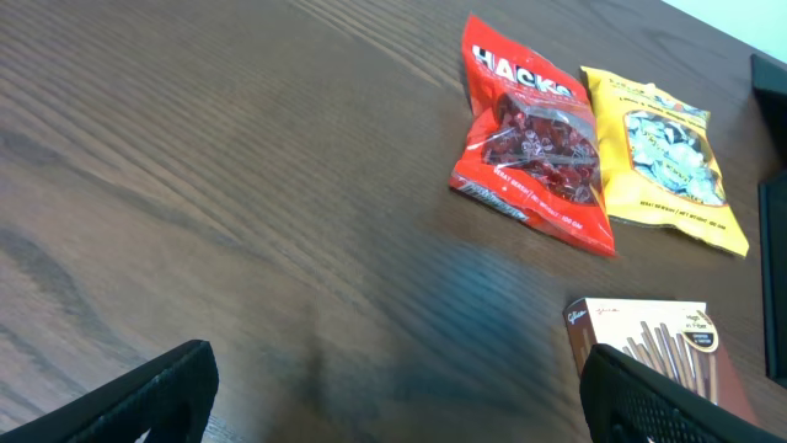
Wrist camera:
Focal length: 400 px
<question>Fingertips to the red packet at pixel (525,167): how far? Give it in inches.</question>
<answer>6.5 inches</answer>
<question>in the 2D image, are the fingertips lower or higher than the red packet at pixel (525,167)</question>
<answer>lower</answer>
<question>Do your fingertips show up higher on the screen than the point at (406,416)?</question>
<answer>yes</answer>
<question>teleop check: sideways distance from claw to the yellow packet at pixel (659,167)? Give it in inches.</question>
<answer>right 7.0 inches</answer>
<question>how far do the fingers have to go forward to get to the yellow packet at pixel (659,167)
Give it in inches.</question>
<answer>7.3 inches</answer>
